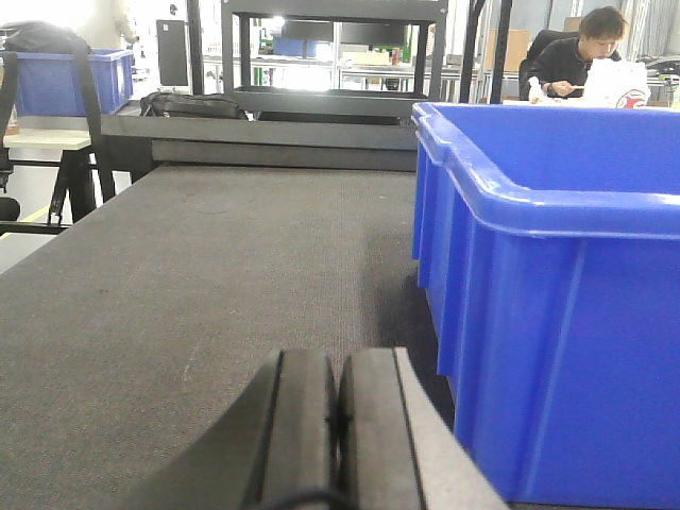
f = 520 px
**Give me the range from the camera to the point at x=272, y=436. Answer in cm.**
about 7.9 cm

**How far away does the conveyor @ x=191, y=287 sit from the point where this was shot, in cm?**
about 52.9 cm

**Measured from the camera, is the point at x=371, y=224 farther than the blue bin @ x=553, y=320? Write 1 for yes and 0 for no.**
1

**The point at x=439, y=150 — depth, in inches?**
about 12.6 in

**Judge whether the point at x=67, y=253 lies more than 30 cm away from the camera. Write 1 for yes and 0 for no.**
1

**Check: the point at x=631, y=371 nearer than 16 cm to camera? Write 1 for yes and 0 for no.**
0

